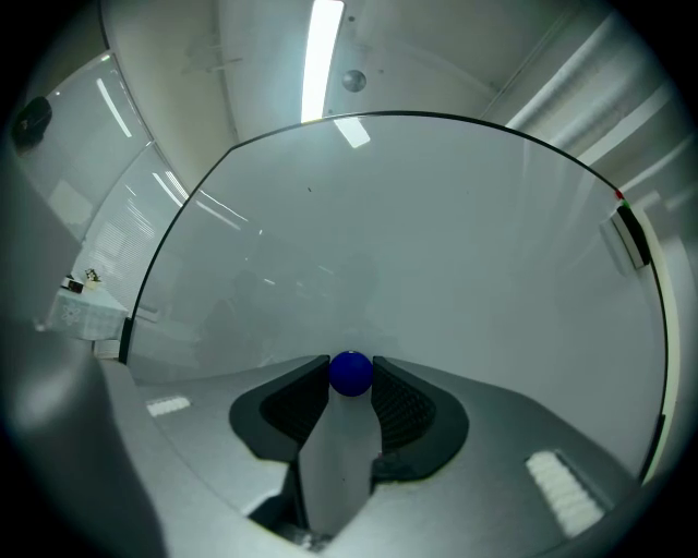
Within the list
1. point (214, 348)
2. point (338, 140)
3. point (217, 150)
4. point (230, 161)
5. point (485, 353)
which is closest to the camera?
point (485, 353)

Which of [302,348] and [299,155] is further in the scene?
[299,155]

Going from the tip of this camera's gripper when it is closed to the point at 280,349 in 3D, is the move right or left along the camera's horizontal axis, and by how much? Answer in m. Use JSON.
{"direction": "left", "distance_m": 0.051}

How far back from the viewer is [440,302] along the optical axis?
113mm

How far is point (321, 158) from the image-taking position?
21.6cm

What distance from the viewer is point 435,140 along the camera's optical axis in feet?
0.62

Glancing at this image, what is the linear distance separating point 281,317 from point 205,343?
108 mm

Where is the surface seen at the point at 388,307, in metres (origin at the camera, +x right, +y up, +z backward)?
(0.028, -0.023, -0.119)

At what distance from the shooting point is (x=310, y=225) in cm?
16.6

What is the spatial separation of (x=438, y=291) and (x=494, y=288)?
4.8 cm

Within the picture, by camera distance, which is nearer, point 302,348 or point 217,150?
point 302,348

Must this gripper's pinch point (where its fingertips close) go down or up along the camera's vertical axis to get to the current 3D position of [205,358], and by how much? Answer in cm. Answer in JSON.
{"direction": "down", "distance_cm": 3.5}

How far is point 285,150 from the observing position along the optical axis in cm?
25.8

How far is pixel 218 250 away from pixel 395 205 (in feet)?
0.76

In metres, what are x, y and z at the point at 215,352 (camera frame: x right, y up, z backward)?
(-0.141, -0.079, -0.133)

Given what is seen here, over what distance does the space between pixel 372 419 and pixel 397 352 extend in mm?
51

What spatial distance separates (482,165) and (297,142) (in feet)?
1.05

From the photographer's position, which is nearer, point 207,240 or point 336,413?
point 336,413

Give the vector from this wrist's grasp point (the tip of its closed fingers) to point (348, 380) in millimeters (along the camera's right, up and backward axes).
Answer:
(5, -15, 9)

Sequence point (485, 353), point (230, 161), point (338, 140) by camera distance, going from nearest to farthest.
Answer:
point (485, 353)
point (338, 140)
point (230, 161)

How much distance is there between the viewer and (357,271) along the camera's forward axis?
0.14 meters

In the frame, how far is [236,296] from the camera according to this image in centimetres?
15.2

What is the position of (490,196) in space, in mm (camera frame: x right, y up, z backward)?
(150, 87, -137)

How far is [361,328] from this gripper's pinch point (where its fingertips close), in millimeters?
23

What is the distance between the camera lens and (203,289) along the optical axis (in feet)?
0.55

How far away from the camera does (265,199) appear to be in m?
0.20

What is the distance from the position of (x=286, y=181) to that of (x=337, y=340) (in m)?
0.22
